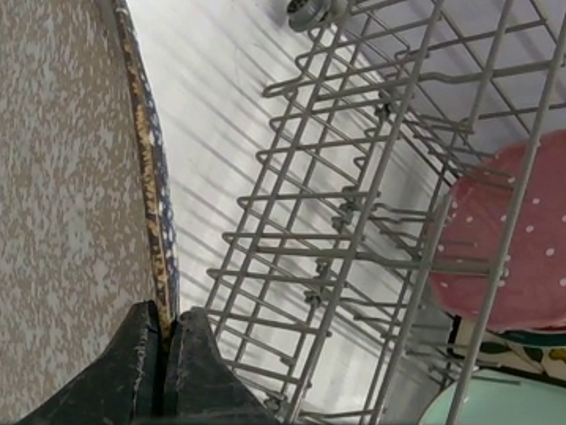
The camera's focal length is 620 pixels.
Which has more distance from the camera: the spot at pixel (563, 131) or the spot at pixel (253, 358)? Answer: The spot at pixel (563, 131)
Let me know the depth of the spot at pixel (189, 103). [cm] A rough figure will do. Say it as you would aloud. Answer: Forty-seven centimetres
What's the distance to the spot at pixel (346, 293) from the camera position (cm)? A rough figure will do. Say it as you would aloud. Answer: Fifty-seven centimetres
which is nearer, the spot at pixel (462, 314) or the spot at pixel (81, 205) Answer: The spot at pixel (81, 205)
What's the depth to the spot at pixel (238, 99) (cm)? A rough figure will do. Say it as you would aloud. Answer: Fifty-one centimetres
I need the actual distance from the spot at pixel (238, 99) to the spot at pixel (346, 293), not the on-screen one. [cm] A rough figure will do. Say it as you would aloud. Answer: Twenty centimetres
